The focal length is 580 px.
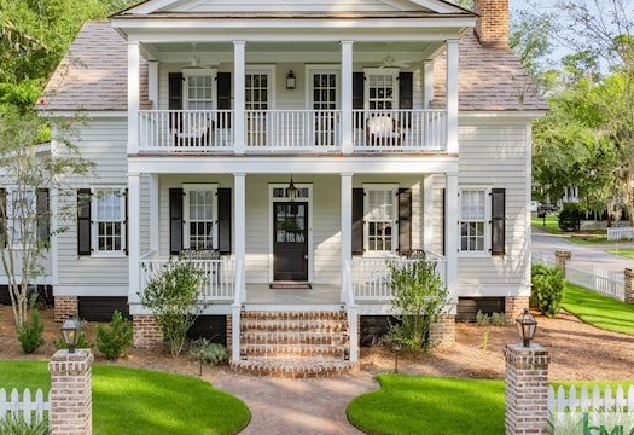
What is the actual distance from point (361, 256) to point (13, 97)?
18766 millimetres

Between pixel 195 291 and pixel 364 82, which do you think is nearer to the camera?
pixel 195 291

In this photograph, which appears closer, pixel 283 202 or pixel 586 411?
pixel 586 411

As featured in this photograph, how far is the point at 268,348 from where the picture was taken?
11044 mm

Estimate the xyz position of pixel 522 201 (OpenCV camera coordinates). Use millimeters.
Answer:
(5049, -408, 14517)

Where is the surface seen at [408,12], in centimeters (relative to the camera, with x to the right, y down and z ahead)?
(196, -437, 1236)

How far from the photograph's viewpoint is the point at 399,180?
14.3 m

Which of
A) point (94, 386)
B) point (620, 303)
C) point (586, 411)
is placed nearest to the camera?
point (586, 411)

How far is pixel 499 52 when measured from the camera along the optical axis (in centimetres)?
1602

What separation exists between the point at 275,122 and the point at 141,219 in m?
4.24

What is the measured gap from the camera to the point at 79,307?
14.2 meters

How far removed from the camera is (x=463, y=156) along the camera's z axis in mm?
14377

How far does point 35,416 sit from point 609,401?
690cm

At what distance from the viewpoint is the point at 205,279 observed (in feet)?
38.8

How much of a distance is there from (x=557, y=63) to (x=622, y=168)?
18495 millimetres

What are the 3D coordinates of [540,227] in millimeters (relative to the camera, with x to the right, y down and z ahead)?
(18568, 832, 49191)

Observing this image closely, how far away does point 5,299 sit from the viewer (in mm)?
15215

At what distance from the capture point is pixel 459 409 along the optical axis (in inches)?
336

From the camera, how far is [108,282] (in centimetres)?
1415

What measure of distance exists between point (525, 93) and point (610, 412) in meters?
9.22

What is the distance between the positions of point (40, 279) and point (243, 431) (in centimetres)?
958

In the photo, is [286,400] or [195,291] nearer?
[286,400]

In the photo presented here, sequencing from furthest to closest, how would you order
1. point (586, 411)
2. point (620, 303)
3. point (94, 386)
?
point (620, 303), point (94, 386), point (586, 411)
